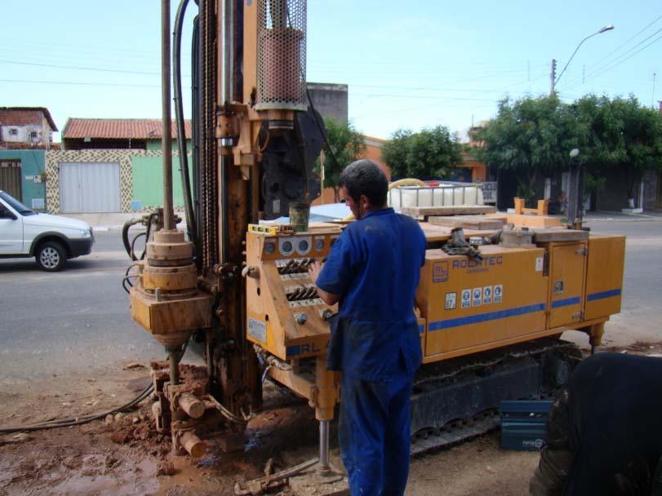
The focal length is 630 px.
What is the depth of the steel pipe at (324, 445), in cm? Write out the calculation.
Edge pixels: (324, 420), (324, 471)
Real span ~ 31.1 cm
Span in the image = 471 - 420 = 51 px
Depth = focal length * real span / span in the image = 630 * 31.1 / 51 = 384.2 cm
